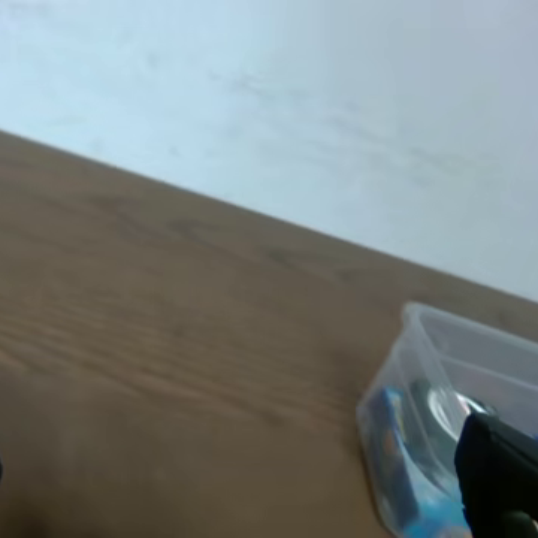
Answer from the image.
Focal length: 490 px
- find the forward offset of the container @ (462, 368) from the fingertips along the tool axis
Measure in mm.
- 228 mm
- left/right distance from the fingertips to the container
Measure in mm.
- right by 187 mm
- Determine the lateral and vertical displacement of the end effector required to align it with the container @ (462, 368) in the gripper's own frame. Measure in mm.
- right by 187 mm, down by 157 mm
